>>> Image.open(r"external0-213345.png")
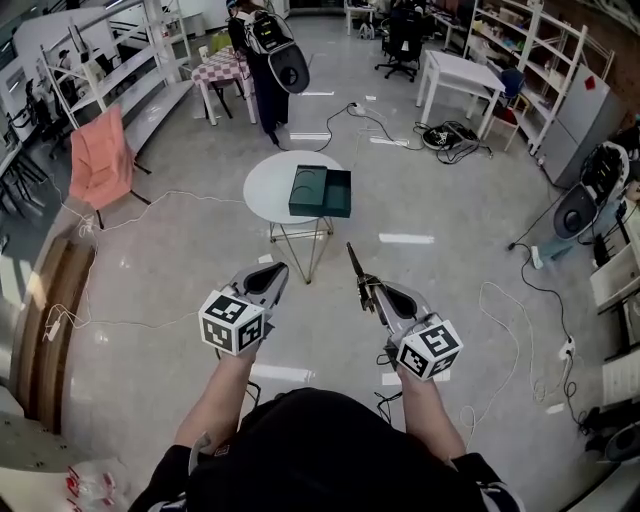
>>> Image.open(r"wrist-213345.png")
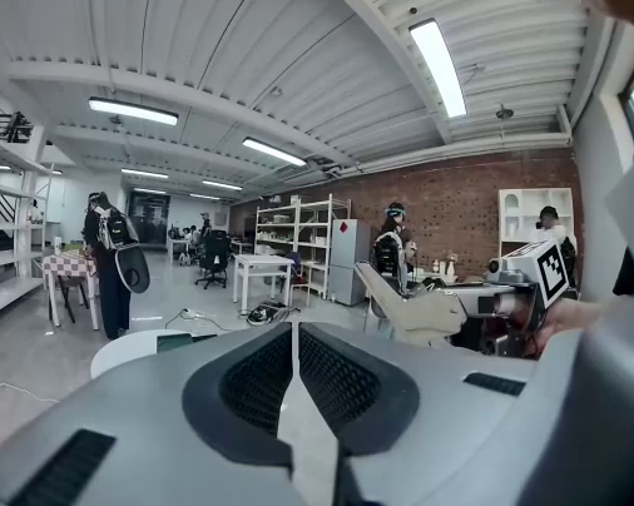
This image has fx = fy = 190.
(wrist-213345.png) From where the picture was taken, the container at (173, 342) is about 0.58 m away.
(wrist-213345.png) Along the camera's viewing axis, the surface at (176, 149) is 2.87 m out.
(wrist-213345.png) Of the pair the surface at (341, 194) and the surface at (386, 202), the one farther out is the surface at (341, 194).
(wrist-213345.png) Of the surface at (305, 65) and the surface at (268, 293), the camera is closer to the surface at (305, 65).
